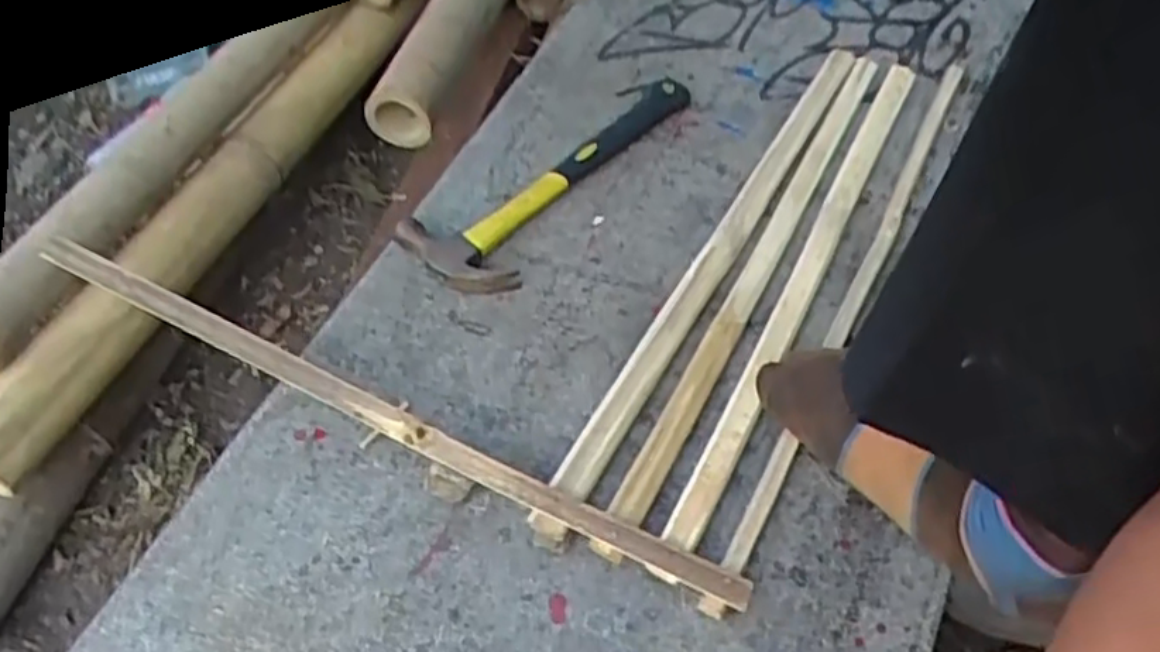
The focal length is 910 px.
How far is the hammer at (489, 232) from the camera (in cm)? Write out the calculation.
Edge pixels: (404, 247), (690, 91)
True span parallel to the image plane ~ 26.3 cm
Span in the image = sqrt((690 - 404)**2 + (247 - 91)**2) = 326 px
Distance from the camera = focal length * true span / span in the image = 910 * 26.3 / 326 = 73.4 cm
